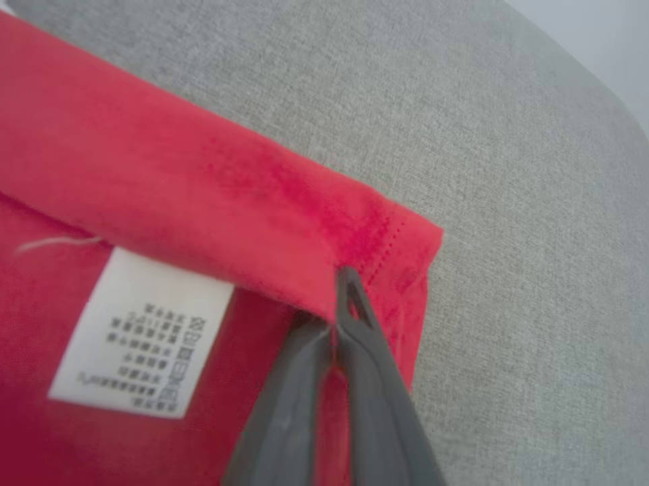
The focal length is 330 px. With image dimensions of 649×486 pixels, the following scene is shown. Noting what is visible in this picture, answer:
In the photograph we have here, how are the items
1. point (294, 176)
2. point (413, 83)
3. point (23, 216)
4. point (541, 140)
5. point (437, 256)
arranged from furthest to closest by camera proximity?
point (541, 140)
point (413, 83)
point (437, 256)
point (294, 176)
point (23, 216)

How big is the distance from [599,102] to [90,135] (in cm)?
31.4

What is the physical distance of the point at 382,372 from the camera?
6.6 cm

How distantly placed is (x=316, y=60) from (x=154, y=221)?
0.088m

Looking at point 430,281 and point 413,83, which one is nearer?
point 430,281

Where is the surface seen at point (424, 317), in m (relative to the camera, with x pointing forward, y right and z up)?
(0.113, 0.036, -0.026)

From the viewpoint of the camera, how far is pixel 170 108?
0.095 metres

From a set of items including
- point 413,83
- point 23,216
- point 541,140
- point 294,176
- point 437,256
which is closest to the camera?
point 23,216

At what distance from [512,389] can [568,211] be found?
105mm

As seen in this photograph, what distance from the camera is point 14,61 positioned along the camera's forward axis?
8.4 centimetres

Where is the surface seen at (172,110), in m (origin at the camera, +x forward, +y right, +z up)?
(0.095, -0.041, 0.036)

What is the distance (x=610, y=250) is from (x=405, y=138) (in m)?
0.144

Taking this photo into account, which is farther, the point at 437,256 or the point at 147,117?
the point at 437,256

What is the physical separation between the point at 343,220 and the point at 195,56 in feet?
0.230

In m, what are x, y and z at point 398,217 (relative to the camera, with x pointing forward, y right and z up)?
(0.113, 0.026, 0.009)

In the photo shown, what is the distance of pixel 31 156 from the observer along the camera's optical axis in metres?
0.078

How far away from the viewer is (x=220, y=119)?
0.103 meters

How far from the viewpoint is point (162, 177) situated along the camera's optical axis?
8.8 cm

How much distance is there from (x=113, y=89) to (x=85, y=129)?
15 millimetres

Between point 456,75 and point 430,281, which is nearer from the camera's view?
point 430,281

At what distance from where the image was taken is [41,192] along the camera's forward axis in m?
0.077

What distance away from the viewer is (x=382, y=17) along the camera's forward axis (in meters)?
0.153

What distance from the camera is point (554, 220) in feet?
0.527
